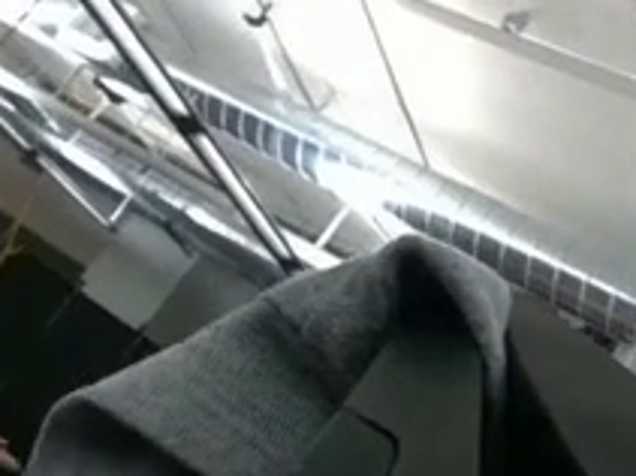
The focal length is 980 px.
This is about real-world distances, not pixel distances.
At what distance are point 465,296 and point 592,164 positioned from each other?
335.2cm

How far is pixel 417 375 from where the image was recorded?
0.082 meters

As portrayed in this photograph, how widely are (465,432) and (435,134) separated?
3.884 meters

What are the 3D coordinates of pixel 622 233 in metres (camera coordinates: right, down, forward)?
(1.131, -0.016, 3.537)

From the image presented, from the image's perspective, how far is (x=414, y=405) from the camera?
77 mm

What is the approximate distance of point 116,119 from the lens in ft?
16.664

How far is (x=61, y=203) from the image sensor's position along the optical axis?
511.9cm

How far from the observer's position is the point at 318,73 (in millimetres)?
4170

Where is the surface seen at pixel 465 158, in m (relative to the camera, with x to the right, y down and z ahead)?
(0.601, -0.323, 3.891)

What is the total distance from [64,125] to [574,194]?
277.5 cm

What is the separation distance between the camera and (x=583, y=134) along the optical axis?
126.16 inches

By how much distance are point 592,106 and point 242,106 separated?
1.857 meters

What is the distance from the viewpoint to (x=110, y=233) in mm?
5086

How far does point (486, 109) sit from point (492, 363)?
137.28 inches

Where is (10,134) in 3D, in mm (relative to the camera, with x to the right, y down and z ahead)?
(-1572, -544, 5167)

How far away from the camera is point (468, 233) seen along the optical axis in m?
3.862

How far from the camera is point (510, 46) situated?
295.2cm
